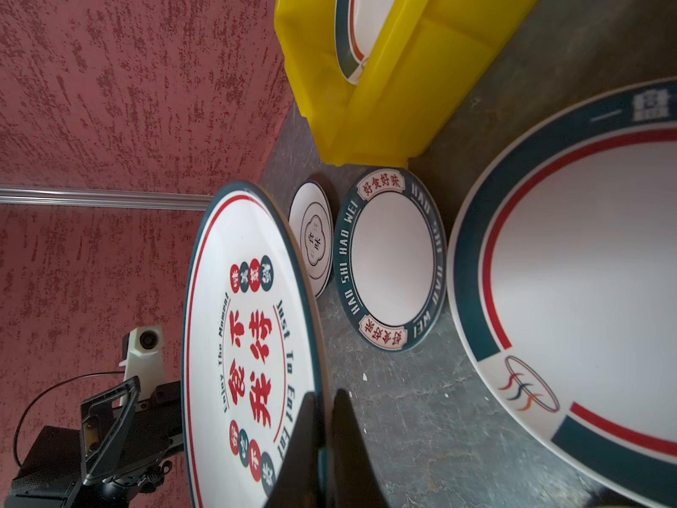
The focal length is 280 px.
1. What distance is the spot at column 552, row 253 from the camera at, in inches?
7.1 in
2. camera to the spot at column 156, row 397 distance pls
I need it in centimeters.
31.0 cm
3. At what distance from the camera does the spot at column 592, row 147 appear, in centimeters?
15.8 cm
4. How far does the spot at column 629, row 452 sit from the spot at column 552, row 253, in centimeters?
9.6 cm
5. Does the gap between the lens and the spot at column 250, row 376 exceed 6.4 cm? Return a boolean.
true
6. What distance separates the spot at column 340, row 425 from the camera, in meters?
0.076 m
